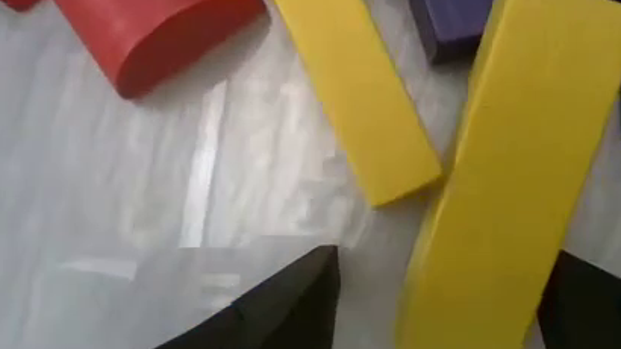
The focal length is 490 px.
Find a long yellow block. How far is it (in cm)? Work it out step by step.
Pixel: (561, 35)
Endpoints: (455, 164), (574, 203)
Size in the image = sqrt((574 - 455)**2 + (203 - 164)**2) = 125 px
Real size ~ 2.2 cm
Depth = focal length * real size / size in the image = 490 * 2.2 / 125 = 8.6 cm
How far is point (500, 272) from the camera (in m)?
0.087
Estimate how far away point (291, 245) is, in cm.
11.2
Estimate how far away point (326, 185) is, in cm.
11.3
